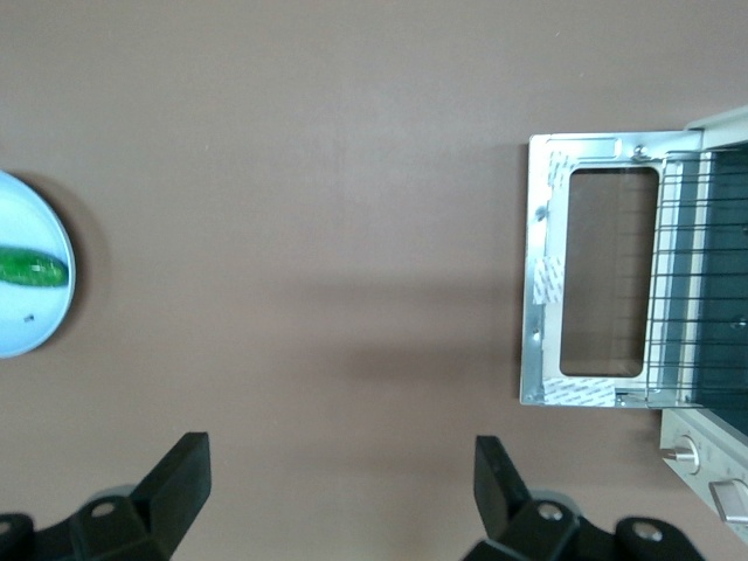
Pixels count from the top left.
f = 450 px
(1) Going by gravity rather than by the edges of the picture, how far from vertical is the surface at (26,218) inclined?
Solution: about 86°
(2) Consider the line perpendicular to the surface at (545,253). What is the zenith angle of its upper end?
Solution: about 3°
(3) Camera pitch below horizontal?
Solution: about 80°
